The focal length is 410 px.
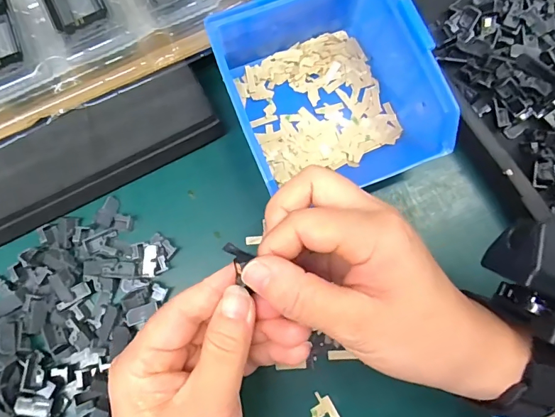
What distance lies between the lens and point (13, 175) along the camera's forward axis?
10.27 inches

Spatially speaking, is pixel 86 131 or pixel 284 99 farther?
pixel 284 99

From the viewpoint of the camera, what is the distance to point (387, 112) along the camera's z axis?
0.998ft

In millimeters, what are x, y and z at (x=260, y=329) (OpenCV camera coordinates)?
(-8, 58, 201)

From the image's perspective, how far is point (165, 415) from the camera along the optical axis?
176mm

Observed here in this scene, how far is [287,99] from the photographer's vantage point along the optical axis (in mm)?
301

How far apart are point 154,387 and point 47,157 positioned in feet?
0.56

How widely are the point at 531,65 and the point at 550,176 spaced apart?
77 millimetres

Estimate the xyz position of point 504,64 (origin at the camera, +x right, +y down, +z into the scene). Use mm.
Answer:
(157, -100, 284)

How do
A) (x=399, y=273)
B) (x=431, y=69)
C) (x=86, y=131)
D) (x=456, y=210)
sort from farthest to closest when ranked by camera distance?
(x=456, y=210) > (x=86, y=131) > (x=431, y=69) > (x=399, y=273)

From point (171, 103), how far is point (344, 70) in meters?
0.13

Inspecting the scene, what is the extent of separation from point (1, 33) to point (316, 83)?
22.0 cm

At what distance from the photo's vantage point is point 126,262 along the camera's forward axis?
11.11 inches

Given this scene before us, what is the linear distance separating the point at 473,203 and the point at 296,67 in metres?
0.16

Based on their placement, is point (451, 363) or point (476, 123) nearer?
point (451, 363)

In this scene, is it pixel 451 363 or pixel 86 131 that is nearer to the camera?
pixel 451 363

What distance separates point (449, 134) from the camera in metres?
0.26

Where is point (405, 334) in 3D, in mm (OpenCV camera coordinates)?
(54, 53, 177)

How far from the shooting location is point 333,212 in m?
0.19

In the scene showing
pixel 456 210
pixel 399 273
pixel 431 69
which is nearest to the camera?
pixel 399 273

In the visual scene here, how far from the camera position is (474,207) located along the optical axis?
0.30 meters

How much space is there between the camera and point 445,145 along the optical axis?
0.853 feet

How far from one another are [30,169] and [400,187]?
0.26 metres
